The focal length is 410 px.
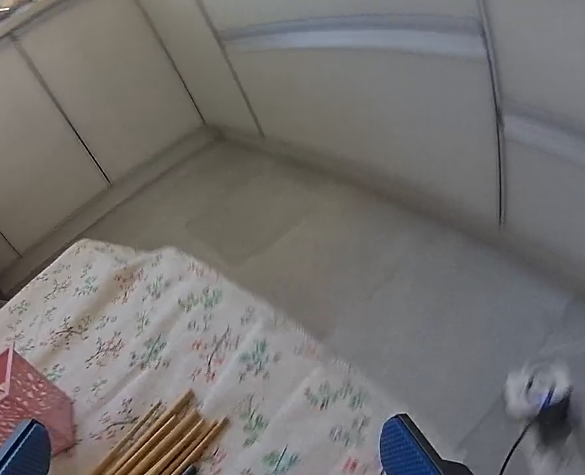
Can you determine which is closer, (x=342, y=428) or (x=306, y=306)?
(x=342, y=428)

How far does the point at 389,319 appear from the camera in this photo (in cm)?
68.7

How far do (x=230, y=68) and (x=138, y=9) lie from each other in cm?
46.6

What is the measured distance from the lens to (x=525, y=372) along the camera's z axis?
484mm

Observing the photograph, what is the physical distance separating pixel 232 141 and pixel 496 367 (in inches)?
47.00

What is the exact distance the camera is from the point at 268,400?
325 mm

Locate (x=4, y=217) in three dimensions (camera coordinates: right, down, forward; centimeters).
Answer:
(-94.3, -10.5, 112.6)

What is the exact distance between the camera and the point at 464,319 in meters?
0.637

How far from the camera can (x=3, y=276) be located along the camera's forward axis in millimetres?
1182

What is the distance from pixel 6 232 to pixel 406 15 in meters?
1.316

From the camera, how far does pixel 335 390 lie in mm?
316

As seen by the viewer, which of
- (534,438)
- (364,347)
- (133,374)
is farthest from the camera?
(364,347)

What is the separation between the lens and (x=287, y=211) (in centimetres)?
103.0

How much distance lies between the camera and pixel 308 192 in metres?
1.067

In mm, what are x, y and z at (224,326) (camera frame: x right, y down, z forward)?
(-68, 90, 408)

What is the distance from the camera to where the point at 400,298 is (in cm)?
71.4

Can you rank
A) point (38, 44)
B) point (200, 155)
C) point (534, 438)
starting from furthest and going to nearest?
point (200, 155)
point (38, 44)
point (534, 438)

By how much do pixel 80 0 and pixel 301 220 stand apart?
1003 mm

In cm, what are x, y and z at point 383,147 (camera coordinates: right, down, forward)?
(18.5, -18.2, 80.0)

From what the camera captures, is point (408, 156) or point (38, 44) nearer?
point (408, 156)

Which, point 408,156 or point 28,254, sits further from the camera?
point 28,254

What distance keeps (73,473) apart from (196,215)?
35.67 inches

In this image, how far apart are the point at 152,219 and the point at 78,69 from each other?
0.570 m
